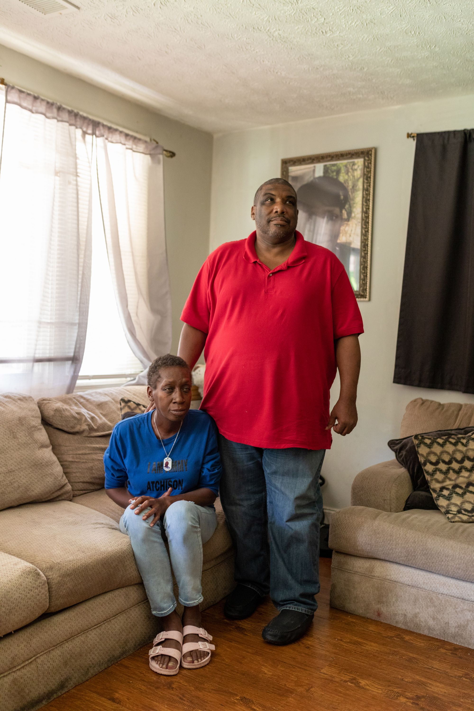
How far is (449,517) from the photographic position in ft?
7.90

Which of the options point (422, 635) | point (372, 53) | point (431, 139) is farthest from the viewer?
point (431, 139)

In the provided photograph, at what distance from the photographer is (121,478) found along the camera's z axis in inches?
87.0

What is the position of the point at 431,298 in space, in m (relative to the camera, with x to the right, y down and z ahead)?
(1.05, -0.31, 3.30)

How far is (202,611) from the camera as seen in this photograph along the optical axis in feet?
7.73

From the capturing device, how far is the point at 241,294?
2213mm

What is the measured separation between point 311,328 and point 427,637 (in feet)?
3.99

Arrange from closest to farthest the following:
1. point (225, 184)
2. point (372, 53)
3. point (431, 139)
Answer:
point (372, 53), point (431, 139), point (225, 184)

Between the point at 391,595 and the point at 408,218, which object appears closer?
the point at 391,595

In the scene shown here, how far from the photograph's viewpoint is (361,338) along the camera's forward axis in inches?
142

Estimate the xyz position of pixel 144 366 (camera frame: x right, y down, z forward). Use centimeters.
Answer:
(-54, 7, 355)

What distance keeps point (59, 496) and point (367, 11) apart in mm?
2279

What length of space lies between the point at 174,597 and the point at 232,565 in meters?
0.49

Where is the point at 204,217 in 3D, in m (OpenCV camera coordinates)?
(-0.22, -0.94, 4.16)

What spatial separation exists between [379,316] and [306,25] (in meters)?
1.63

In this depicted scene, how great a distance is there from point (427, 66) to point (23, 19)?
1.82 metres

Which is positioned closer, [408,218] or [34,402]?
[34,402]

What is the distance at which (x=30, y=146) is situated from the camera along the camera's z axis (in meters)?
2.92

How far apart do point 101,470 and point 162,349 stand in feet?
3.62

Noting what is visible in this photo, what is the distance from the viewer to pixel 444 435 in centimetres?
270

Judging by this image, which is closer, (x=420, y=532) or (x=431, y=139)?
(x=420, y=532)

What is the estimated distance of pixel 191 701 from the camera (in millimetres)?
1778

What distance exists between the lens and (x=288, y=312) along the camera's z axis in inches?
84.3
